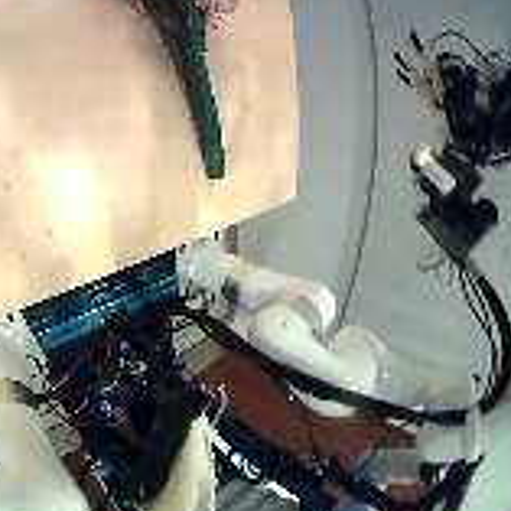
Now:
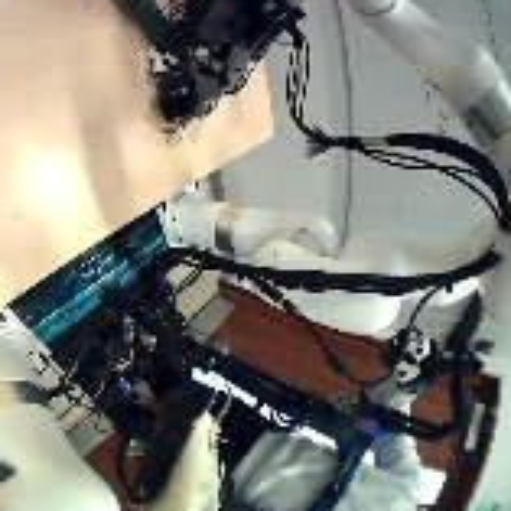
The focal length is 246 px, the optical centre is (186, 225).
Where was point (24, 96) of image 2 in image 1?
[78, 124]
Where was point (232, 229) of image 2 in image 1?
[240, 283]
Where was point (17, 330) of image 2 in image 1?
[22, 333]
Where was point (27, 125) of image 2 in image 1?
[76, 152]
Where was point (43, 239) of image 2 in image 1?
[67, 257]
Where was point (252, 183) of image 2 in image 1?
[266, 235]
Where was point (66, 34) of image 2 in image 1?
[126, 74]
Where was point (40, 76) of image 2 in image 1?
[96, 109]
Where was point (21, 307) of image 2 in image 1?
[30, 314]
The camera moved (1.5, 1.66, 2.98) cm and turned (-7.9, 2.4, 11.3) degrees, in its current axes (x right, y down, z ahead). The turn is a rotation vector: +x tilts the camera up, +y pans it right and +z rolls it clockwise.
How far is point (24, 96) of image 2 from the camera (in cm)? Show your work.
In image 1: (78, 124)
Lens distortion: too large to triangulate
Depth by eye ≈ 25.0 cm
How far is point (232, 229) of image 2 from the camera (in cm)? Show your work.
In image 1: (240, 283)
Lens distortion: small
Corrected for the turn = (240, 283) rotated by (7.9, -2.4, -11.3) degrees = (235, 238)
Disparity in y = 238 - 229 = 9 px, too small to triangulate
Depth by eye ≈ 43.2 cm
